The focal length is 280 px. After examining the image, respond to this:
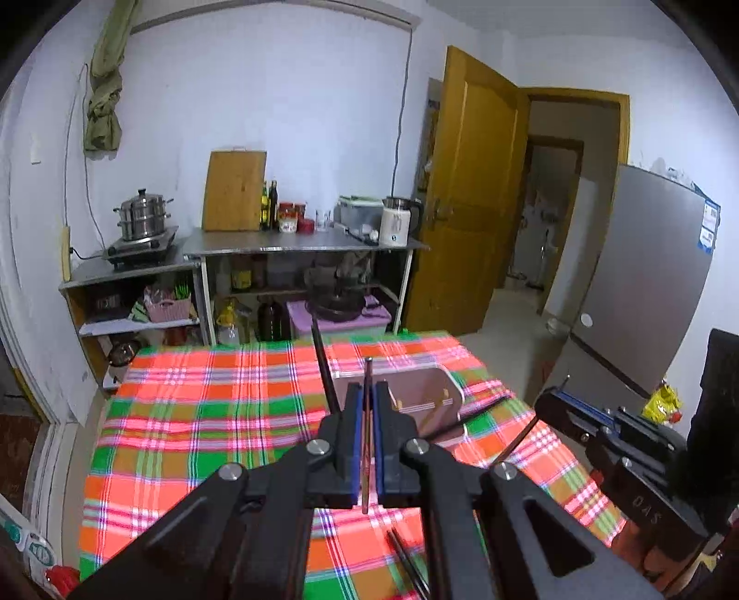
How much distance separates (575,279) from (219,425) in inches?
122.17

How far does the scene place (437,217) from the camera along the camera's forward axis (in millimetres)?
1497

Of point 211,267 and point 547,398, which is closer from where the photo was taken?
point 547,398

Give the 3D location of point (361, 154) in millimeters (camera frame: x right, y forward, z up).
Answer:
(-22, 1495, 970)

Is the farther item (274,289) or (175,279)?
(274,289)

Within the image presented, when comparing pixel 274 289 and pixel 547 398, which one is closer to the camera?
pixel 547 398

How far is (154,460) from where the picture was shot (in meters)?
0.271

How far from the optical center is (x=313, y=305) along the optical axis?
1499mm

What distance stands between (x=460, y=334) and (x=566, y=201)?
2.448 meters

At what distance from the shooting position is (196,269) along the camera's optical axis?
3.304 feet

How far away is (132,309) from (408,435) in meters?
1.403

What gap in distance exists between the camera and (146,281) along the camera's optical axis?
39.77 inches

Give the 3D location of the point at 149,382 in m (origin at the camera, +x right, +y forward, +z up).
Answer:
(-0.397, 0.402, -0.120)

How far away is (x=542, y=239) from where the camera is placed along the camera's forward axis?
11.144 ft

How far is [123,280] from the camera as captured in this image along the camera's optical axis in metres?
0.965

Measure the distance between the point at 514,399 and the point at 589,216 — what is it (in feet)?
8.783

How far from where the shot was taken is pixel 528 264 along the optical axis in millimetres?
3439

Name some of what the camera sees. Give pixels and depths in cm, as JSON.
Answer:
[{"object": "chopstick", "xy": [367, 393], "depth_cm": 11.5}]
